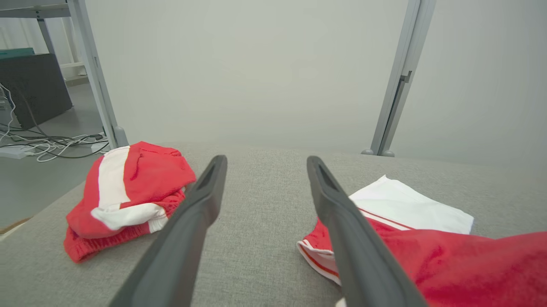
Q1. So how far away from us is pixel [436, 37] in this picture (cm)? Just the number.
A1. 53.6

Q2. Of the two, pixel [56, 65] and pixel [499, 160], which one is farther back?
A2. pixel [56, 65]

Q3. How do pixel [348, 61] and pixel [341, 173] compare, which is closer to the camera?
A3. pixel [341, 173]

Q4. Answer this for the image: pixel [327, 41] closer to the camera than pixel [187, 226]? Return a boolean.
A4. false

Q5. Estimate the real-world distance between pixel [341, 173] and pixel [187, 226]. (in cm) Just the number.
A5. 31.5

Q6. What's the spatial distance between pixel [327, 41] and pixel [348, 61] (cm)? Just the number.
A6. 8.0

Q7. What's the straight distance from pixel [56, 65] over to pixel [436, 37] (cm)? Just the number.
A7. 220.8

